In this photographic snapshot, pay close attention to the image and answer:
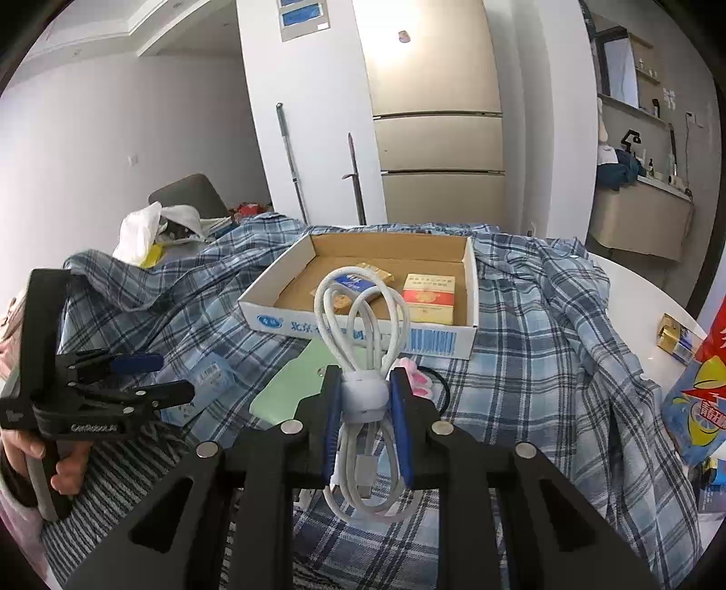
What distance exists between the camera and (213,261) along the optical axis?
1.466 ft

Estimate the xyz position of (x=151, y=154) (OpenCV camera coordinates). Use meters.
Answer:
(-1.965, -1.393, 1.767)

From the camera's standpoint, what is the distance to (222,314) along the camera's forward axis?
0.340 m

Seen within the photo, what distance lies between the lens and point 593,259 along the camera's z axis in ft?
1.123

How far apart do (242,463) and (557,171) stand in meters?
1.385

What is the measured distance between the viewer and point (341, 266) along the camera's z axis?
1.315 ft

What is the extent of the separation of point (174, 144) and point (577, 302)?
3181 millimetres

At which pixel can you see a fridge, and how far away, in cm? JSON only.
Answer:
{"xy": [435, 135], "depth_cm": 94.0}

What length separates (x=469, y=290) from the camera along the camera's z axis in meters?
0.284

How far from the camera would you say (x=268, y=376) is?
9.77 inches

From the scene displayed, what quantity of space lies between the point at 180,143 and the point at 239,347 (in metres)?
3.002

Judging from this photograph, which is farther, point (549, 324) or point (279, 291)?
point (279, 291)

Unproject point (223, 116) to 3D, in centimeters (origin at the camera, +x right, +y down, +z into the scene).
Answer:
(-166.8, -224.7, 249.4)

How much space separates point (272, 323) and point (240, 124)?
3.706 meters

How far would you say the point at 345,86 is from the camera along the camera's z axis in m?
1.270

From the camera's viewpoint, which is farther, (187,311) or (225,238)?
(225,238)

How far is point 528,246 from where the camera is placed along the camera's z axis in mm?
335

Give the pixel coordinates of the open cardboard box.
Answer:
[363,333]

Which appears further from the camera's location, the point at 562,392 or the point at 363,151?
the point at 363,151
